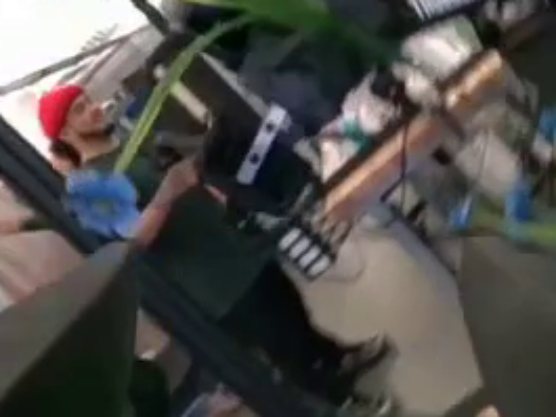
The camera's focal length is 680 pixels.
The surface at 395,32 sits 37 centimetres from the camera.
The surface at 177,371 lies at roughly 259 centimetres from the camera.
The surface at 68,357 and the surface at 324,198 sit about 202 centimetres from each other.
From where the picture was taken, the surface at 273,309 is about 242 centimetres away.
